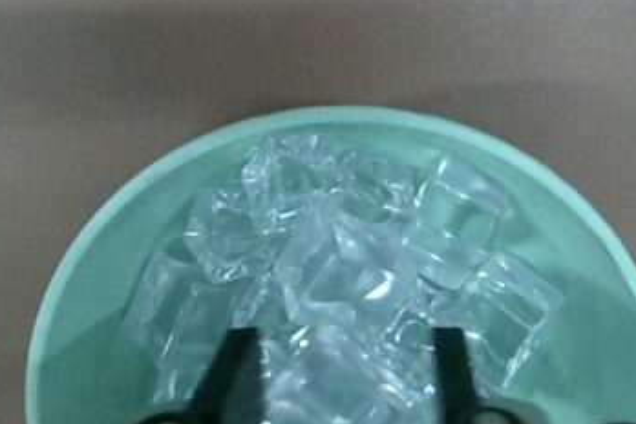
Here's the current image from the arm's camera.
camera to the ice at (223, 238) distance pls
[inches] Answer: 6.7 inches.
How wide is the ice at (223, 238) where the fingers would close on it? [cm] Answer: 1.7 centimeters.
